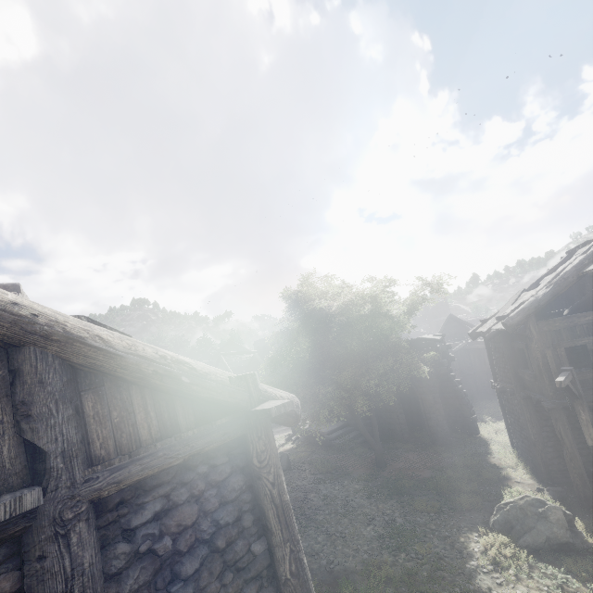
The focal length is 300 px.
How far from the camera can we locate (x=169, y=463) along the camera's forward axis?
342cm

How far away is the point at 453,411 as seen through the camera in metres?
21.1

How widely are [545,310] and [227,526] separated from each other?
1816cm

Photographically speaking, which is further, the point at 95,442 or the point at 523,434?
the point at 523,434

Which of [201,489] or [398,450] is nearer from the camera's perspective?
[201,489]

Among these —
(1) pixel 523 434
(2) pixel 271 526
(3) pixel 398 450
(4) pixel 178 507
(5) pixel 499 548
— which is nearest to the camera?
(4) pixel 178 507

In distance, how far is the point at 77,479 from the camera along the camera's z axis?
2.80m

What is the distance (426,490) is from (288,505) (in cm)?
1198

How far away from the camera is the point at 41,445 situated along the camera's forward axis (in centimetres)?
267

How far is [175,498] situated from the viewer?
3.44 meters

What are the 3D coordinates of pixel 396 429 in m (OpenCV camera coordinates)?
(7.08, 9.45, 21.08)

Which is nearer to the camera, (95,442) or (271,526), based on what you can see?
(95,442)

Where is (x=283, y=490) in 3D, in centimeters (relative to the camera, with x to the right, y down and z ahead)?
(-20, 282, 430)

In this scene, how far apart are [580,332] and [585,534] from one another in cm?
653

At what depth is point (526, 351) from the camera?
12.1 meters

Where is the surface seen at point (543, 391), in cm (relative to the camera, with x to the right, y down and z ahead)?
(964, 371, 1157)

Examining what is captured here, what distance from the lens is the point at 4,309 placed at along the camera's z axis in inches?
108

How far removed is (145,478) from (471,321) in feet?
297

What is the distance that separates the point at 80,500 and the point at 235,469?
1839 mm

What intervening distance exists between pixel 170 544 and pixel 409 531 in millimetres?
10727

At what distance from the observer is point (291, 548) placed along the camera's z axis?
408cm

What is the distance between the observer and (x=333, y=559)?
971cm

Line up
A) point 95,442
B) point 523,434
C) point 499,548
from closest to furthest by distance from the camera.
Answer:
point 95,442, point 499,548, point 523,434
